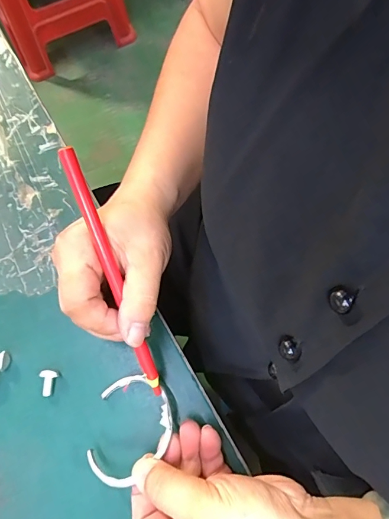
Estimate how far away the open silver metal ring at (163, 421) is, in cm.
24.9
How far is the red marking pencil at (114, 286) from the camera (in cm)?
23.6
